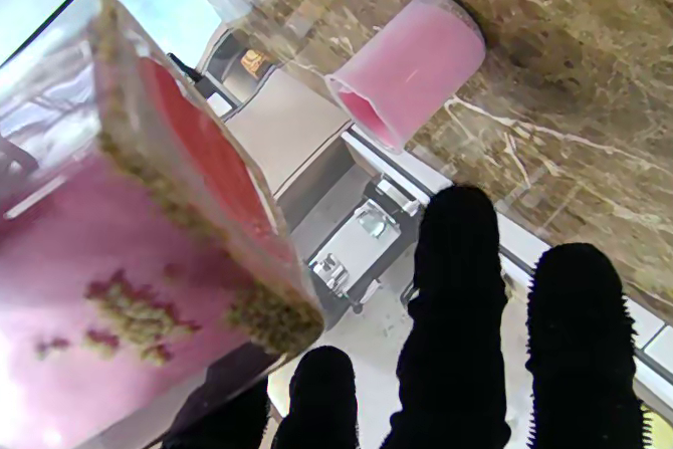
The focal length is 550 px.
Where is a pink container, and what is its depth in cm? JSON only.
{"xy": [422, 56], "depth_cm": 30.4}
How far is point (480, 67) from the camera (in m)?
0.344
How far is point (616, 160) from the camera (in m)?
0.310
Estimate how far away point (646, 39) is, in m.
0.223
